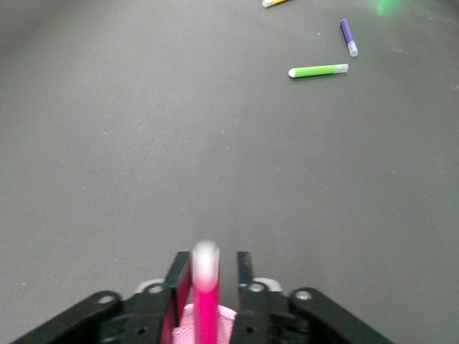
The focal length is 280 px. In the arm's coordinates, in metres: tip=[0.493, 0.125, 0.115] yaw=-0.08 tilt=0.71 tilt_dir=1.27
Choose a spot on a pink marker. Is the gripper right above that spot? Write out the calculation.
Pink marker: at (206, 301)
Going straight down, the gripper lands at: (214, 280)
Offset right in the image ≈ -0.004 m
Offset up in the image ≈ -0.013 m
Image right, in the arm's axes = (cos(yaw), sin(yaw)) = (cos(-0.08), sin(-0.08)) = (0.997, -0.080)
Image up, in the arm's axes = (-sin(yaw), cos(yaw)) = (0.080, 0.997)
Move = offset right · image right + offset up · image up = -0.004 · (0.997, -0.080) + (-0.013) · (0.080, 0.997) = (-0.005, -0.013) m
New position = tip + move = (0.493, 0.125) + (-0.005, -0.013) = (0.488, 0.112) m
Distance to move = √((-0.005)² + (-0.013)²) = 0.014 m
Lined up (within 0.02 m)? 0.014 < 0.02, so yes
